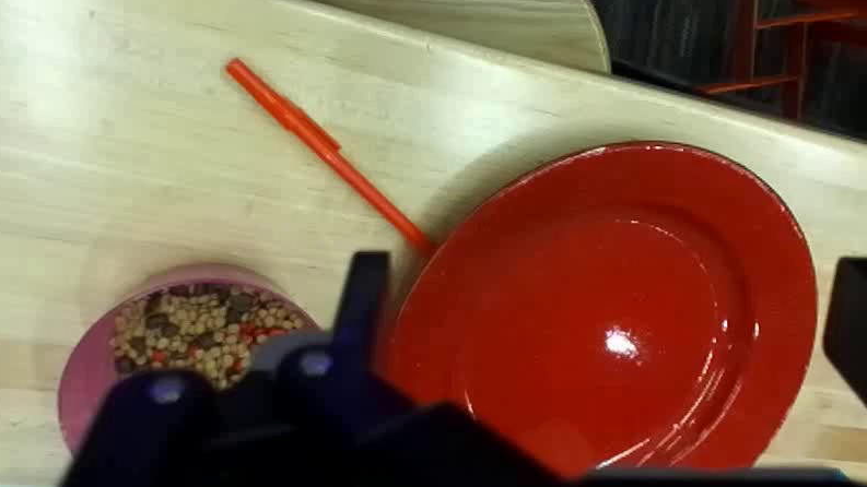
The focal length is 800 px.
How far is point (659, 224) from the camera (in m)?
0.44
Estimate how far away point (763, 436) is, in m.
0.49
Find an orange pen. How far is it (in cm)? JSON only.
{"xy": [329, 152], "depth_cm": 37.8}
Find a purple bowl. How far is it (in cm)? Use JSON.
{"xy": [90, 371], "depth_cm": 36.2}
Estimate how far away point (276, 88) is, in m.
0.37
